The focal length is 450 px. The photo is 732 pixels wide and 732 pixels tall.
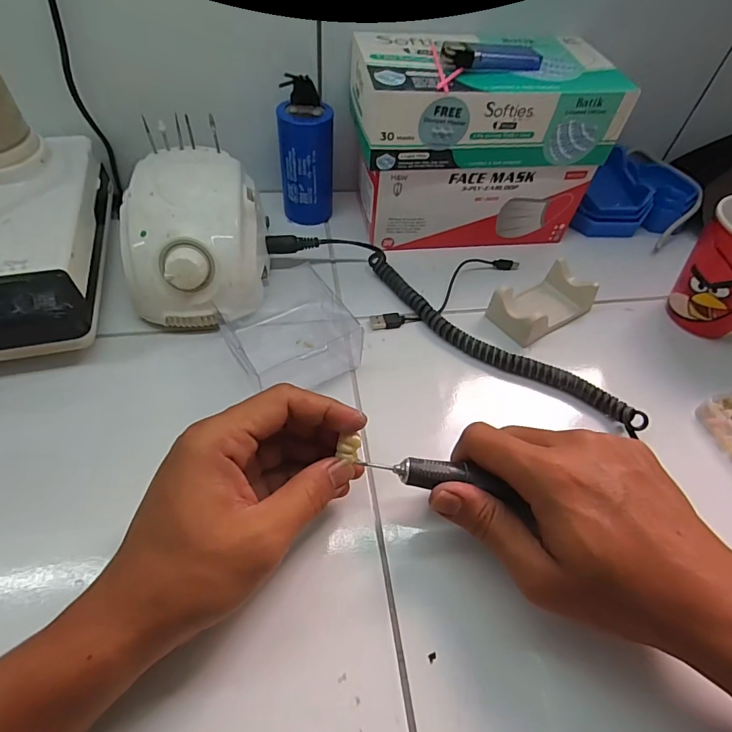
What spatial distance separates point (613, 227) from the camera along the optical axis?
1.550 feet

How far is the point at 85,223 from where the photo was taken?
34.6 centimetres

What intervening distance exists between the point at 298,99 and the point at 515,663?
44.1cm

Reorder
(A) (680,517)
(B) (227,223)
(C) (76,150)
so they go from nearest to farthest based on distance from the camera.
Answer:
(A) (680,517) → (B) (227,223) → (C) (76,150)

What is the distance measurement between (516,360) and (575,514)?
0.161m

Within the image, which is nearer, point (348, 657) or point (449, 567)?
point (348, 657)

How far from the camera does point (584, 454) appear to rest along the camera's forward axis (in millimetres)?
224

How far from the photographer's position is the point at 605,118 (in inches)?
14.12

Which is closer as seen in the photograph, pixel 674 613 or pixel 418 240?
pixel 674 613

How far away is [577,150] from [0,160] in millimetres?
453

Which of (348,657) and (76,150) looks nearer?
(348,657)

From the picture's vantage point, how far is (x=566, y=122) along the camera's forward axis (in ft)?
1.163

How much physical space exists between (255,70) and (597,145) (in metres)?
0.366

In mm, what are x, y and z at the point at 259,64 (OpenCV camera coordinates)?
(-117, -331, 491)

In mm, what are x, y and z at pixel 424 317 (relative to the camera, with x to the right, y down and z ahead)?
(50, -40, 376)

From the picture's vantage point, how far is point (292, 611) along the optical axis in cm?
24.5

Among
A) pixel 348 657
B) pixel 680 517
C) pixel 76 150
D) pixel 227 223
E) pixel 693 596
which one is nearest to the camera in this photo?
pixel 693 596

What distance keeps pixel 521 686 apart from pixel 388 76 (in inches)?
15.68

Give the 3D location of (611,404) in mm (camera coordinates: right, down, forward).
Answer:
(181, 28, 328)

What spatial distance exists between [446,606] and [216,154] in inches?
14.94

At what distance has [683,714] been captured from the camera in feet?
0.748

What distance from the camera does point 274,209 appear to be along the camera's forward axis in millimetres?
454

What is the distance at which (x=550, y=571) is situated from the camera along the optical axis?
0.211m
